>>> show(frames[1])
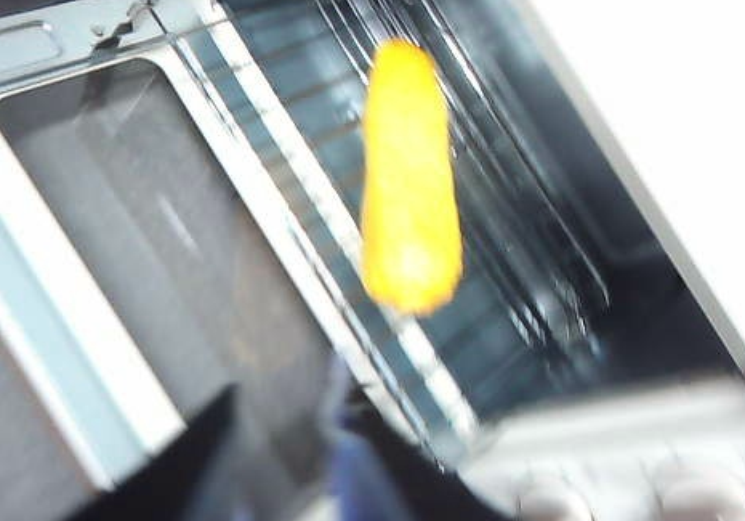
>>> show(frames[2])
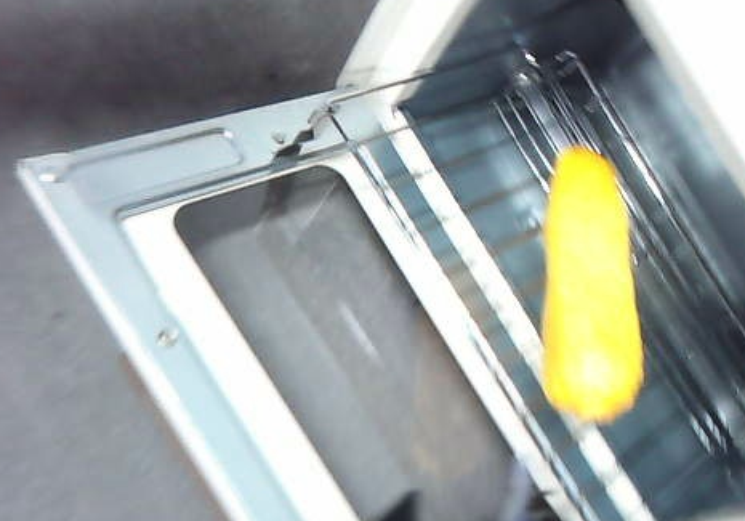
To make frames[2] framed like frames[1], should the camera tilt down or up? down
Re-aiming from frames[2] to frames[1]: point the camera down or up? down
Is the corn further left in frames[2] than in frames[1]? no
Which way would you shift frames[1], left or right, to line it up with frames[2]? right
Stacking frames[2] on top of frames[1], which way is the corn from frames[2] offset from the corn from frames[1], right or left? right
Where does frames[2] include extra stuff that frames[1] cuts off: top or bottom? top
